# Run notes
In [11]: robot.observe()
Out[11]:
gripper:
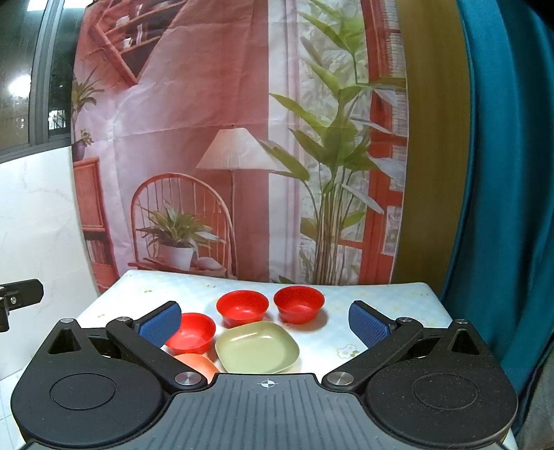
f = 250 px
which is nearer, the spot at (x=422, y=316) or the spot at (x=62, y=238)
The spot at (x=422, y=316) is in front.

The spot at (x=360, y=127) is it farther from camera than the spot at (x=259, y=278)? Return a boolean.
False

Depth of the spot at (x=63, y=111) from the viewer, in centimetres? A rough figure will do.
Its depth is about 91 centimeters.

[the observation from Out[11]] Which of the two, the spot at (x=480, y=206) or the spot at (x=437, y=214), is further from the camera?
The spot at (x=437, y=214), by depth.

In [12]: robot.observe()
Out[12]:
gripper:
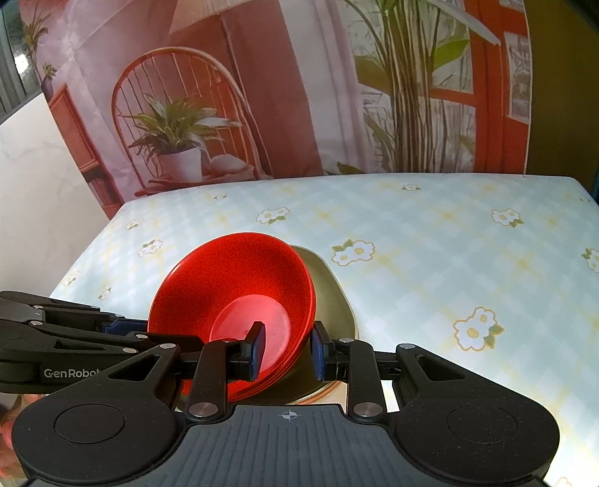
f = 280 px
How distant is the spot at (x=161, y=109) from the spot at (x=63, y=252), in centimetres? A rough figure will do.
I'd say 83 centimeters.

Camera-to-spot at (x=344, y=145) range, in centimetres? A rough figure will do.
Around 47 centimeters.

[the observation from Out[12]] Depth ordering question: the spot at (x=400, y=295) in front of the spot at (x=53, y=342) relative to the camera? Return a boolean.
False

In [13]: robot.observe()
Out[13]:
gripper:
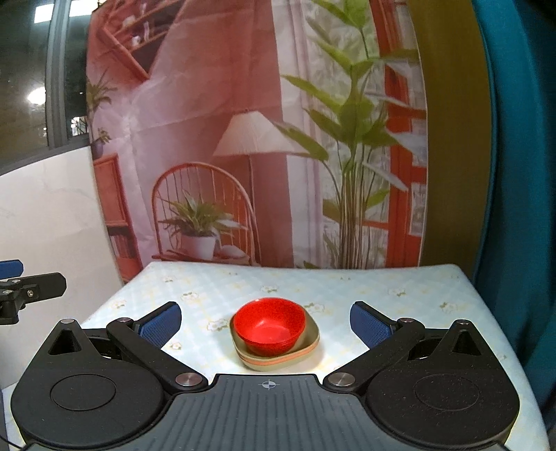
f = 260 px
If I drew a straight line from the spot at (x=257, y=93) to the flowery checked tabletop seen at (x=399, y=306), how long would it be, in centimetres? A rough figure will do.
Looks like 66 centimeters.

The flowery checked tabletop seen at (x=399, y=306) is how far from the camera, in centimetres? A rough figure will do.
About 51 centimeters from the camera.

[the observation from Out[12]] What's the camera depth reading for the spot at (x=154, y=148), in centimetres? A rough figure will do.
The camera is 61 centimeters from the spot at (x=154, y=148).

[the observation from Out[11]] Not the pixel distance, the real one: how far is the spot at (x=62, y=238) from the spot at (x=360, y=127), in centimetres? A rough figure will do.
133 centimeters

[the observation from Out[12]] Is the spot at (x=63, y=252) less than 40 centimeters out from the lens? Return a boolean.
False

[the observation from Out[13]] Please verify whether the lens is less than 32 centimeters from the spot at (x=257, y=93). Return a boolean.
False

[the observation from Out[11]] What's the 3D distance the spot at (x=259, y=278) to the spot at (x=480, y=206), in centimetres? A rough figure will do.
Looks like 74 centimeters.

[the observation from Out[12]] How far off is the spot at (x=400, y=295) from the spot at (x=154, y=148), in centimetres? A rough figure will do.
Best guess: 65 centimeters.

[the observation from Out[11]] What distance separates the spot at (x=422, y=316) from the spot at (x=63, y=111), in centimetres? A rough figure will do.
Close to 174 centimeters.

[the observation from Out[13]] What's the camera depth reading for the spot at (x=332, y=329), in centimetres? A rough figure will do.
That's 48 centimeters.

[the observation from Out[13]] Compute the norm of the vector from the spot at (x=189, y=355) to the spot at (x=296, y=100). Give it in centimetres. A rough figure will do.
It's about 66 centimeters.

